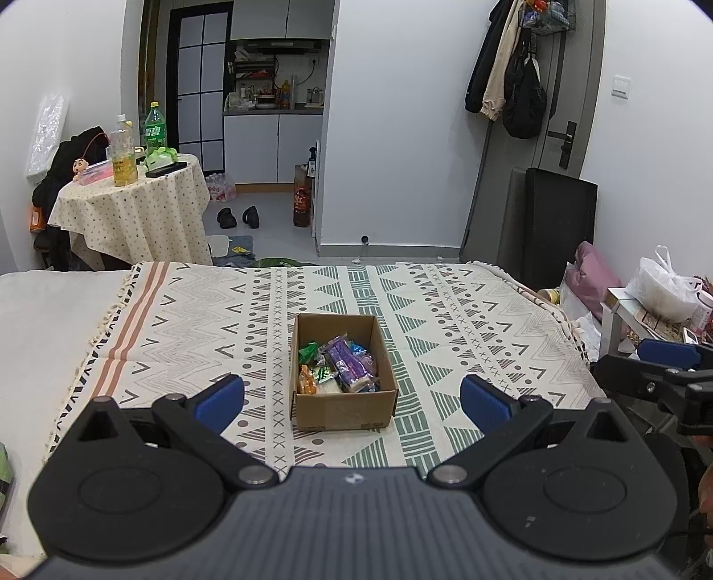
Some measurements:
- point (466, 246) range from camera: 206 cm
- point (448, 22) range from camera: 125 cm
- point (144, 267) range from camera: 83 cm
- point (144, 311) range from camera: 73 cm
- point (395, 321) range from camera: 79 cm
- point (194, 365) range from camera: 61 cm
